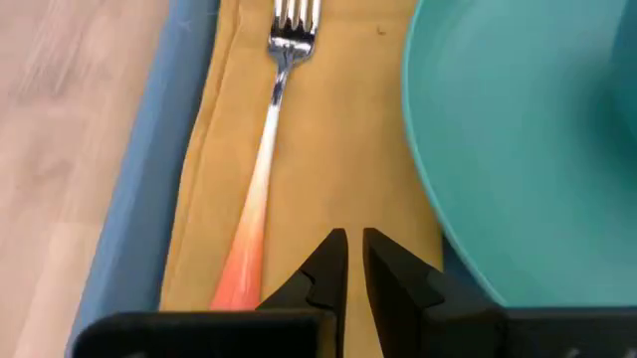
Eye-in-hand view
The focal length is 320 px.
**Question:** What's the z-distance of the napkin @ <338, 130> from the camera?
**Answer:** about 15.1 cm

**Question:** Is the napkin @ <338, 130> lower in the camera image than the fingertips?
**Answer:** no

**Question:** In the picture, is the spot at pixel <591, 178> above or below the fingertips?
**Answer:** above

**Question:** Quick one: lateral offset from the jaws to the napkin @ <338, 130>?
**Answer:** left: 0.2 cm

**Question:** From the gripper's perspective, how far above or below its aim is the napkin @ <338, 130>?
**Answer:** up: 2.6 cm

